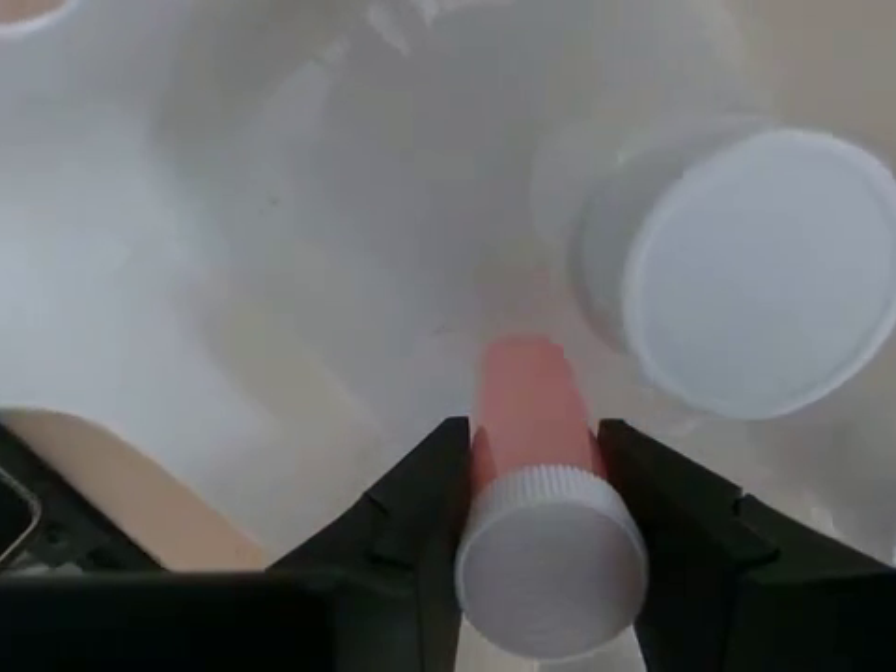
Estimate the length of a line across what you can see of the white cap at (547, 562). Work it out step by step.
Real size ≈ 2.3 cm
Opposite edges: (458, 562), (646, 562)
Apparent size = 646 − 458 = 188 px
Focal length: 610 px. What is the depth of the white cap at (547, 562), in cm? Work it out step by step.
Depth = focal length × real size ÷ apparent size = 610 × 2.3 ÷ 188 = 7.5 cm
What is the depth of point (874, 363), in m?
0.165
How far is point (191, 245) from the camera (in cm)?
13.9
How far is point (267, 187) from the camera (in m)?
0.136
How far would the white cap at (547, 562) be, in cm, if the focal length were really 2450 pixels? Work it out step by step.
Depth = focal length × real size ÷ apparent size = 2450 × 2.3 ÷ 188 = 30.0 cm
